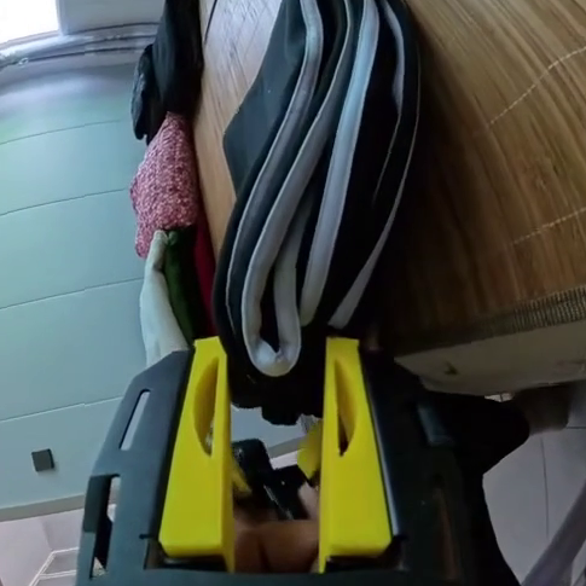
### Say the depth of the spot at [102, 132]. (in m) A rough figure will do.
2.0

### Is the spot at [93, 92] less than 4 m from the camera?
yes

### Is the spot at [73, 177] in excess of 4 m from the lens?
no

